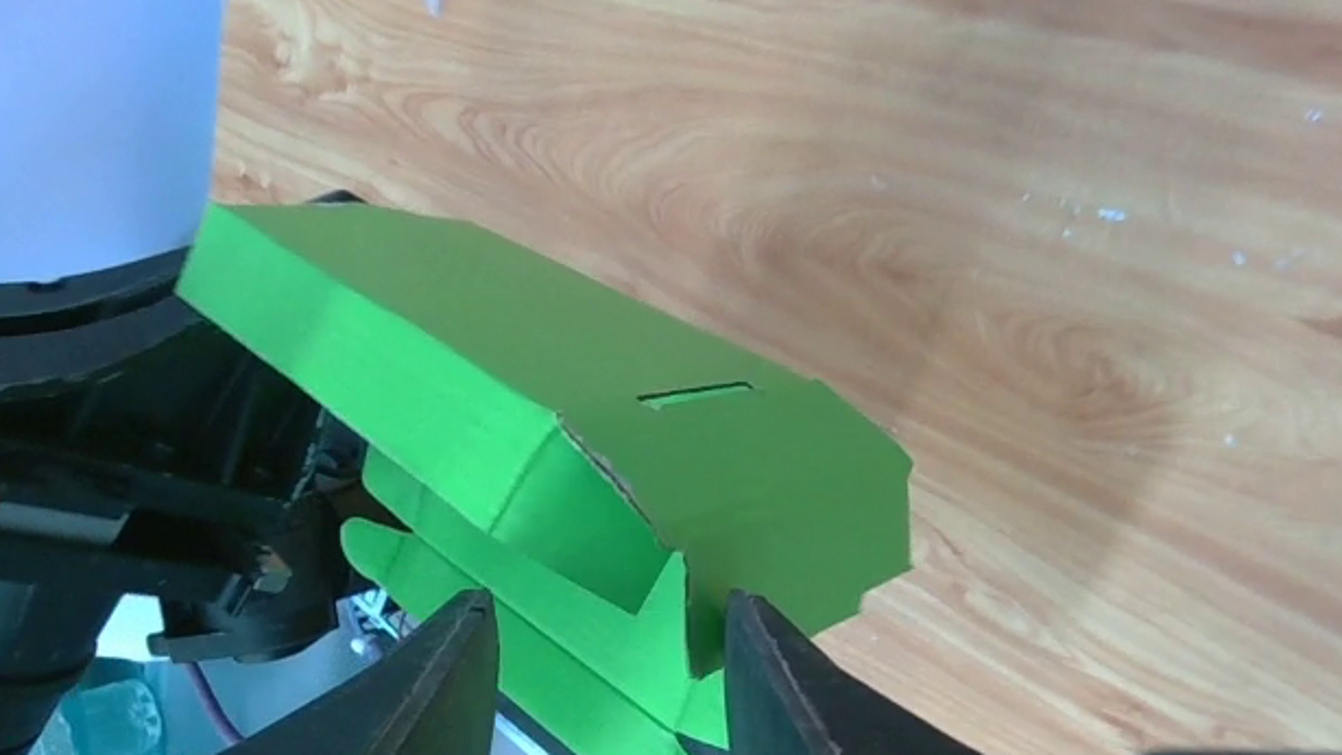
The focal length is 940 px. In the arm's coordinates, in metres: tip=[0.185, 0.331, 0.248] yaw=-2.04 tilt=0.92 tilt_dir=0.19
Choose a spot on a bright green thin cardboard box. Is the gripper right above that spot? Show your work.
Bright green thin cardboard box: pixel (620, 474)
Spot straight below the gripper: (637, 591)
Offset right in the picture ≈ 0.003 m
Offset up in the picture ≈ 0.023 m
Picture right, in the arm's axes = (cos(yaw), sin(yaw)) = (cos(-2.04), sin(-2.04)) = (-0.452, -0.892)
Picture up, in the arm's axes = (-sin(yaw), cos(yaw)) = (0.892, -0.452)
Move = offset right × picture right + offset up × picture up = 0.003 × (-0.452, -0.892) + 0.023 × (0.892, -0.452) = (0.019, -0.013) m
Goal = tip + move = (0.185, 0.331) + (0.019, -0.013) = (0.204, 0.318) m
Distance to move = √(0.019² + (-0.013)²) = 0.023 m
Lined up (within 0.02 m)? 0.023 ≥ 0.02, so no
